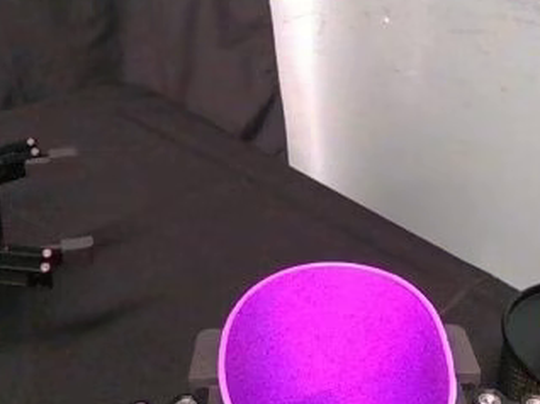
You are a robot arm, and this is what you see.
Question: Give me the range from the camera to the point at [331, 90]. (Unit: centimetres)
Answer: 103.9 cm

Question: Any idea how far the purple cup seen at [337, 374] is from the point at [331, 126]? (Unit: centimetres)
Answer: 91.6 cm

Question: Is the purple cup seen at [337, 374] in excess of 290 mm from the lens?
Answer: No

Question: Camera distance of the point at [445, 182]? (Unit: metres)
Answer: 0.910 m

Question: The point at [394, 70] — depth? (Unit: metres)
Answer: 0.912 m

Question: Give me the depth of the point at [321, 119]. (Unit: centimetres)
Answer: 109.4 cm

